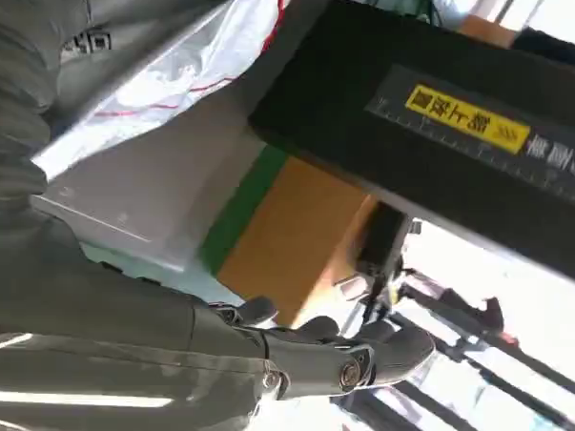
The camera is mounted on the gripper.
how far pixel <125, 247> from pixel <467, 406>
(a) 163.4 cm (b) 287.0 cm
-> (b)
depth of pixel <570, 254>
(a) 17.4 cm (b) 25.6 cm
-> (b)
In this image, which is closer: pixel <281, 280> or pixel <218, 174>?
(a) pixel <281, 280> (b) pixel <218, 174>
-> (b)
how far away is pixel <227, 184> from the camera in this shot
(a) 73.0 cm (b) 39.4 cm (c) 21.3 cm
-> (b)
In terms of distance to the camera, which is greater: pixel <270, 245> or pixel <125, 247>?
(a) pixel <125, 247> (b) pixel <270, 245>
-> (b)
